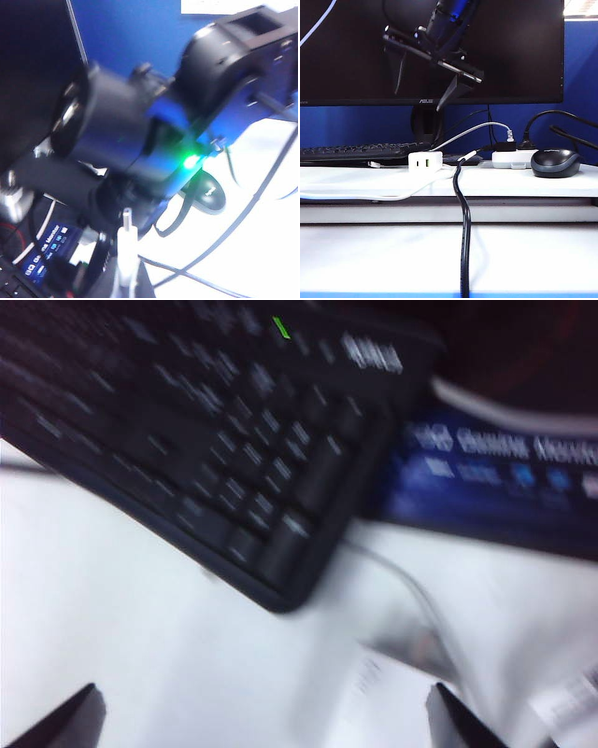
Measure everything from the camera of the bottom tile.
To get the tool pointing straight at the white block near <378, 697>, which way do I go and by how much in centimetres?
right: 3.8 cm / down: 7.0 cm
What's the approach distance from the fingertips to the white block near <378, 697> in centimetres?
5.0 cm
